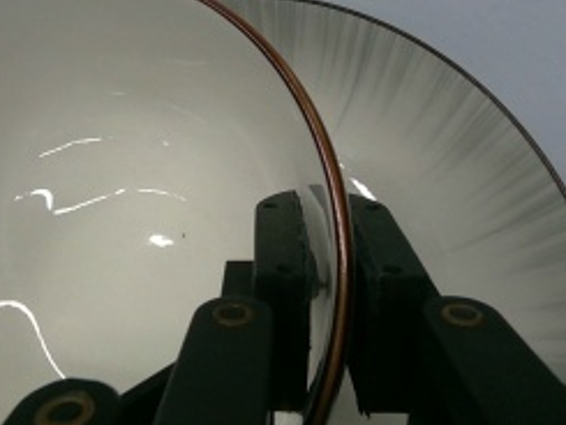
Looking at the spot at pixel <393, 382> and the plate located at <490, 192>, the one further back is the plate located at <490, 192>.
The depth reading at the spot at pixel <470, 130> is 124 millimeters.
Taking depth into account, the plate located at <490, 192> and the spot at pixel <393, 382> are 66 millimeters apart.
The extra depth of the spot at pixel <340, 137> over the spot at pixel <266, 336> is 78 millimeters.
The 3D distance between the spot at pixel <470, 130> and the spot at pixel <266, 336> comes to 84 millimeters.
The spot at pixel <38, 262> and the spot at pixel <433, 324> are 125 millimeters apart.
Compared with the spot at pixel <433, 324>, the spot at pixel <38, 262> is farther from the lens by 83 millimeters.
